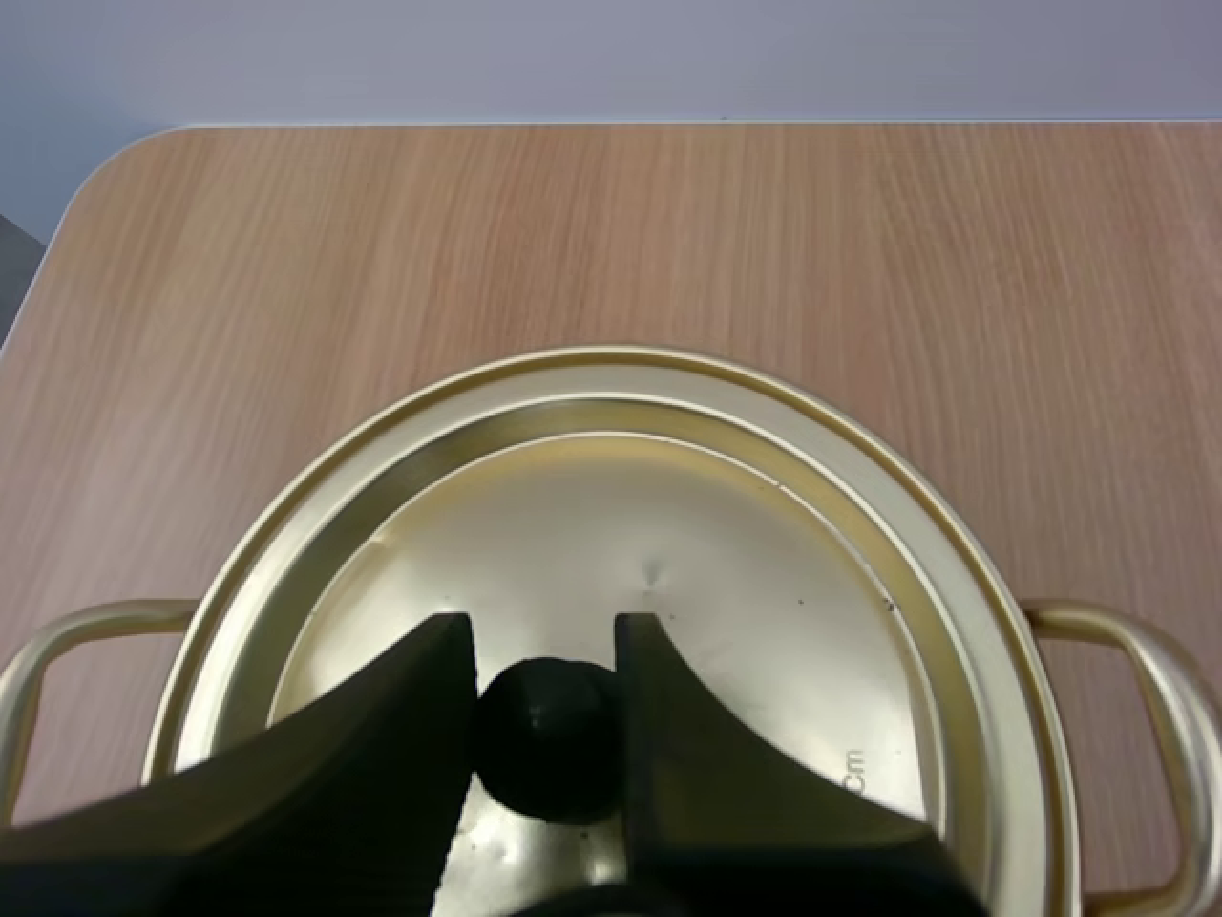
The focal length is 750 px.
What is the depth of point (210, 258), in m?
0.28
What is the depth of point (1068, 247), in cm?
24.4
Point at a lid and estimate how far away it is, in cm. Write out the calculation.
Location: (545, 495)
Edge pixels: (247, 538), (1037, 664)
Span in the image = sqrt((1037 - 247)^2 + (664 - 538)^2) = 800 px
True span: about 15.2 cm
Depth = focal length * true span / span in the image = 750 * 15.2 / 800 = 14.2 cm
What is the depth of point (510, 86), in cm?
27.8
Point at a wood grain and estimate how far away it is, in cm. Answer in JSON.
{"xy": [999, 295], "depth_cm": 24.0}
